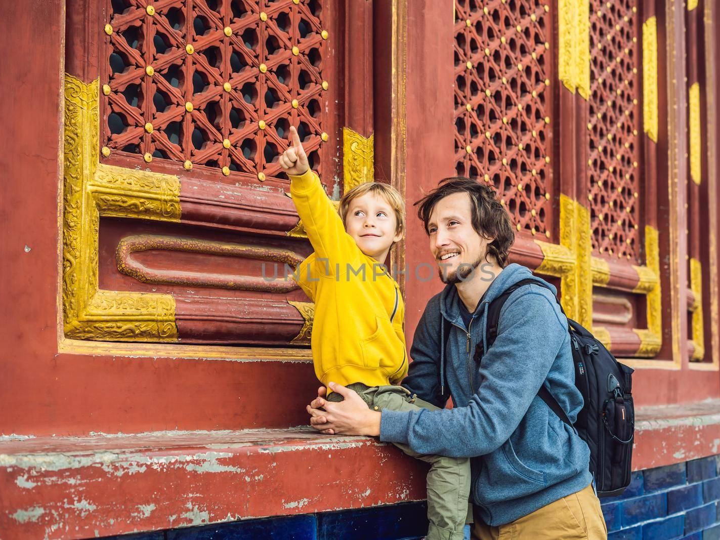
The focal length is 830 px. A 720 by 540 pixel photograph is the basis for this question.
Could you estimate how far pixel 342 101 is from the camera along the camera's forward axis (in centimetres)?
353

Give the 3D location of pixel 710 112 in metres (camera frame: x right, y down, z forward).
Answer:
(3.02, -1.36, 7.07)

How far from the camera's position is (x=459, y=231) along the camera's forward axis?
269cm

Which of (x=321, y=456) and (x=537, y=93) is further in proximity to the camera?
(x=537, y=93)

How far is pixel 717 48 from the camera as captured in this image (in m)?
7.35

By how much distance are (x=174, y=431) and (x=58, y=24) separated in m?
1.34

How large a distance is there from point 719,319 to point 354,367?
538 cm

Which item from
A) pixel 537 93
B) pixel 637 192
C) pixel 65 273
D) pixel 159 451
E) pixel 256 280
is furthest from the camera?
pixel 637 192

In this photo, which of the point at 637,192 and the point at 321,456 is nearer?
the point at 321,456

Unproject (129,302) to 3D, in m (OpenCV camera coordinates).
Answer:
(-0.76, 0.11, 2.76)

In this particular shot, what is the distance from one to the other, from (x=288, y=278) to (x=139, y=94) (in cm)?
88

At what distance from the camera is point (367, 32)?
3.58m

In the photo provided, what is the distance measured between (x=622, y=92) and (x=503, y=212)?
11.1 ft

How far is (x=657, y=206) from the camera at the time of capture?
5787mm

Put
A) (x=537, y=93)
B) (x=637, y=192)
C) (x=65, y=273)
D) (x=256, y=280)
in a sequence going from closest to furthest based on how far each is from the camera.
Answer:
(x=65, y=273) → (x=256, y=280) → (x=537, y=93) → (x=637, y=192)

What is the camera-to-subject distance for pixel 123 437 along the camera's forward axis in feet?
8.39

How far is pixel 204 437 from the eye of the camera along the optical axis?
8.54ft

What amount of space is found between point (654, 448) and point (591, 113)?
2.30 meters

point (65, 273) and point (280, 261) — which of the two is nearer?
point (65, 273)

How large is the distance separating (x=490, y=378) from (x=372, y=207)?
0.76 meters

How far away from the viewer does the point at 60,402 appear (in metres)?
2.50

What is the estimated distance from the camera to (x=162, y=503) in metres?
2.13

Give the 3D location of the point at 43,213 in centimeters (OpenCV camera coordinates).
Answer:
(-96, -17, 251)
